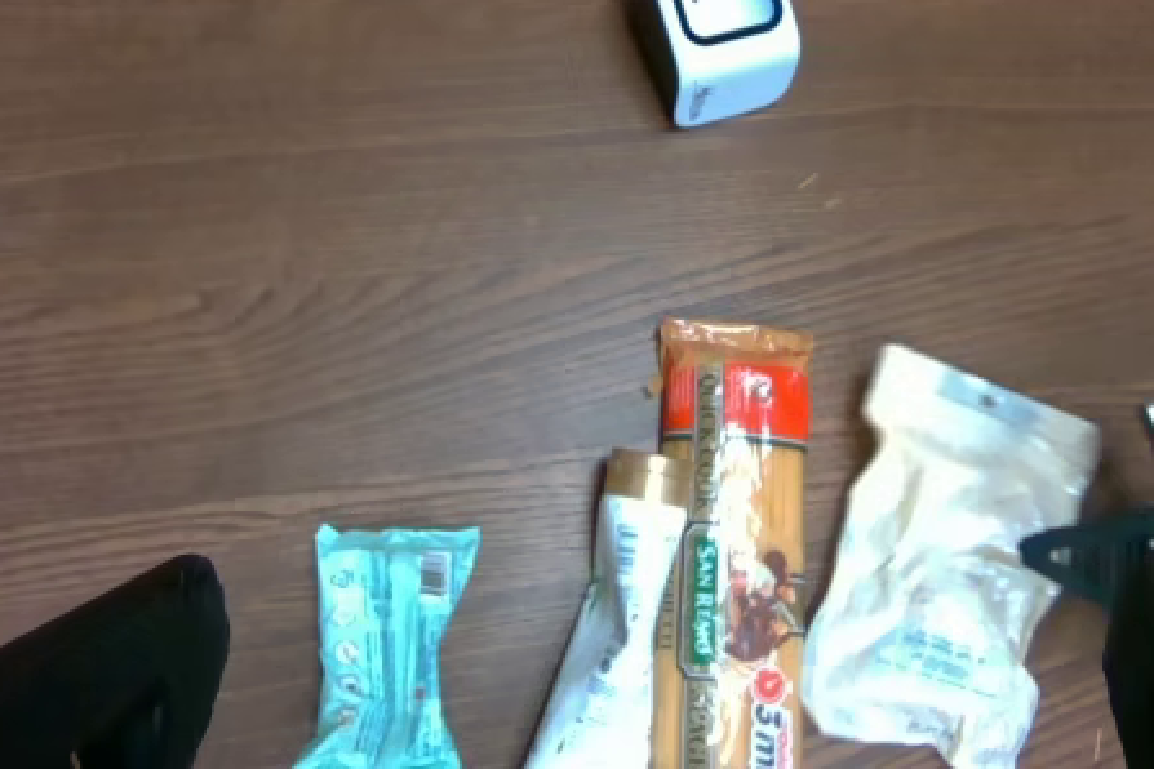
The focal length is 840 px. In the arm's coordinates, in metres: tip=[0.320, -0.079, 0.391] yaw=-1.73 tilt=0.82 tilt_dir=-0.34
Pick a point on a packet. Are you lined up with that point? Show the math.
Packet: pixel (393, 574)
Going straight down, the gripper lands at: (506, 603)
Error right in the picture ≈ -0.060 m
Error up in the picture ≈ 0.014 m
Picture right, in the arm's axes = (cos(yaw), sin(yaw)) = (cos(-1.73), sin(-1.73)) = (-0.159, -0.987)
Picture up, in the arm's axes = (-sin(yaw), cos(yaw)) = (0.987, -0.159)
Move = error right × picture right + error up × picture up = -0.060 × (-0.159, -0.987) + 0.014 × (0.987, -0.159) = (0.023, 0.057) m
Goal = tip + move = (0.320, -0.079) + (0.023, 0.057) = (0.343, -0.022) m
Length of the move = √(0.023² + 0.057²) = 0.061 m
Lined up (within 0.02 m)? 0.061 ≥ 0.02, so no
